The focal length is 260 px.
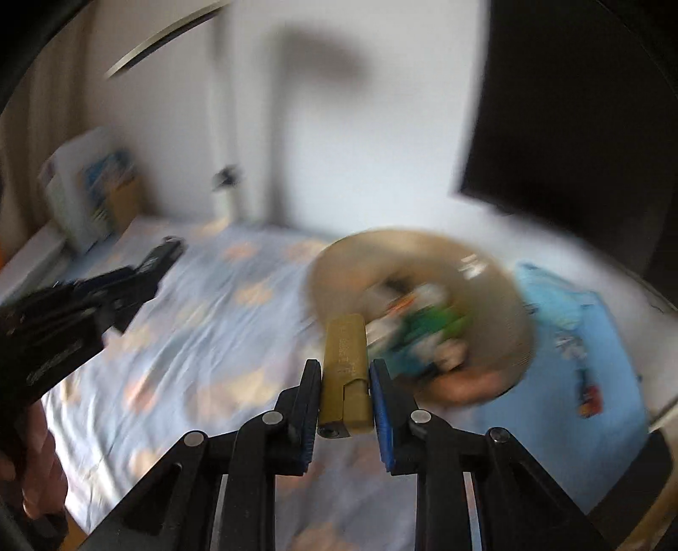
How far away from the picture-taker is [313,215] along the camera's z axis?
17.20 inches

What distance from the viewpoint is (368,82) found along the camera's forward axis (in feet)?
0.874

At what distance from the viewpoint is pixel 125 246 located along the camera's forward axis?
42.0 cm

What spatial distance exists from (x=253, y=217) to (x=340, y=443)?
1.404ft

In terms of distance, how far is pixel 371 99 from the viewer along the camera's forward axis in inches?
11.19

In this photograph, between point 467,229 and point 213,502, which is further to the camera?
point 467,229

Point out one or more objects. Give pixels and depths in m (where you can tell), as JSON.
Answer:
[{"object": "yellow lighter", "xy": [343, 373], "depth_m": 0.110}, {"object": "bowl", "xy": [504, 304], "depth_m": 0.284}, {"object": "light blue mat", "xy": [593, 381]}]

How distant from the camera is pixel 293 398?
9.1 cm

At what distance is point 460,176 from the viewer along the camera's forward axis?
0.802ft

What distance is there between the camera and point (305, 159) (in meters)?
0.372

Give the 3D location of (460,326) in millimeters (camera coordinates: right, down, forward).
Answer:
(145, 32, 295)

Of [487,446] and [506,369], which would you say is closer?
[487,446]

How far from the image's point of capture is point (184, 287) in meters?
0.331

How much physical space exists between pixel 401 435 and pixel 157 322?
13.63 inches

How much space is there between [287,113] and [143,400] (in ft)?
1.434

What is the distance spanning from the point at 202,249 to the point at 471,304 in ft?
1.381

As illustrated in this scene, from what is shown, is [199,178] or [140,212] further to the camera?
[140,212]

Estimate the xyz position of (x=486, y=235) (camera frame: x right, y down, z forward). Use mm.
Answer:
(233, -105, 366)
